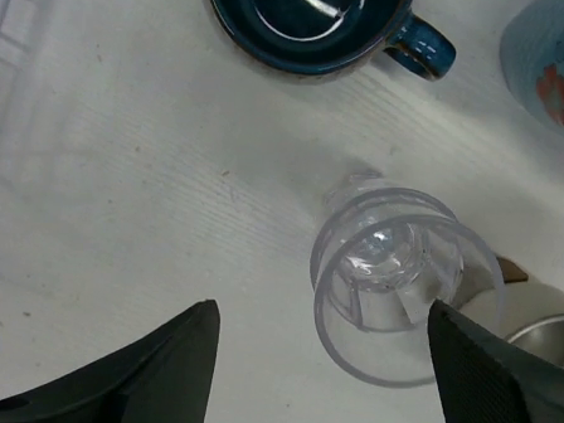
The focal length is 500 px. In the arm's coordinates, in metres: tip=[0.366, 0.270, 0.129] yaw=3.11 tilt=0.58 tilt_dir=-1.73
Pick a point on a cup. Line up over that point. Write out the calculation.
Cup: at (310, 0)
Spot straight below the gripper: (303, 209)
Error right in the picture ≈ 0.003 m
Error up in the picture ≈ 0.097 m
Picture right, in the arm's axes = (cos(yaw), sin(yaw)) = (cos(3.11), sin(3.11)) = (-1.000, 0.032)
Picture up, in the arm's axes = (-sin(yaw), cos(yaw)) = (-0.032, -1.000)
Move = error right × picture right + error up × picture up = 0.003 × (-1.000, 0.032) + 0.097 × (-0.032, -1.000) = (-0.006, -0.097) m
Target = tip + move = (0.366, 0.270) + (-0.006, -0.097) = (0.360, 0.173) m
Distance to move = √((-0.006)² + (-0.097)²) = 0.097 m
Lined up before moving (within 0.02 m)? 0.097 ≥ 0.02, so no
